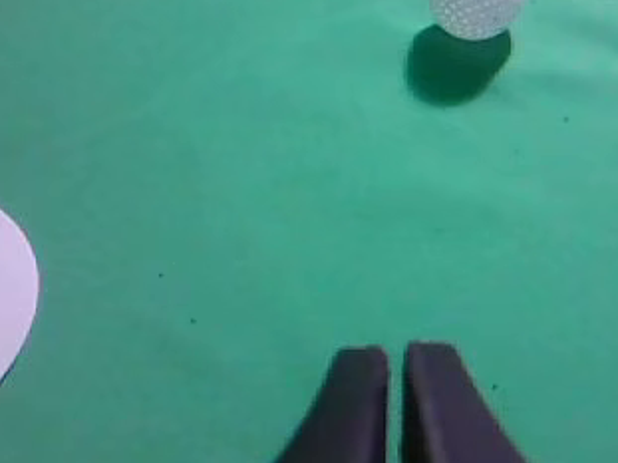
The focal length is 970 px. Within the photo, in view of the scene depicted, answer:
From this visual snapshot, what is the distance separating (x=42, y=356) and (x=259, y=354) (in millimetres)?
75

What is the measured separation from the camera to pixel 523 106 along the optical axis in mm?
370

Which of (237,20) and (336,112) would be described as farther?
(237,20)

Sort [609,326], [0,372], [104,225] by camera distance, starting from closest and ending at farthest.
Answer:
[609,326]
[0,372]
[104,225]

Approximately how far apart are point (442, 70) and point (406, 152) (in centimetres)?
4.4

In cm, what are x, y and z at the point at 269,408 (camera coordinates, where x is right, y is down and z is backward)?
(-1.2, 5.6, -31.7)

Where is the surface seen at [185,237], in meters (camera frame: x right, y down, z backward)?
(-0.045, 0.002, -0.362)

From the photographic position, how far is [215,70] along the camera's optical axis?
41.1 cm

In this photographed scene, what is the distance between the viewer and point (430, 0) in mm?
382

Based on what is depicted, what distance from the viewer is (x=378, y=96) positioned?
38.6 centimetres

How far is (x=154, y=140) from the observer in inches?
15.50

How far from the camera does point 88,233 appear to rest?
1.217 feet

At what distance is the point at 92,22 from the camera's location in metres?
0.44

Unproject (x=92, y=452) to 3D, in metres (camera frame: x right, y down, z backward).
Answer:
(-0.067, 0.069, -0.319)

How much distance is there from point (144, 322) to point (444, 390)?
9.89 inches

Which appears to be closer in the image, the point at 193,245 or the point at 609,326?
the point at 609,326

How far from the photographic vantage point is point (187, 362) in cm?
33.1

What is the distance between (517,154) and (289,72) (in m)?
0.10

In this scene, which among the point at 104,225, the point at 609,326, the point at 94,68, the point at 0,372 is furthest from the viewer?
the point at 94,68

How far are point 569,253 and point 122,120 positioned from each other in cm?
18.8

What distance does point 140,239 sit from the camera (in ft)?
1.20
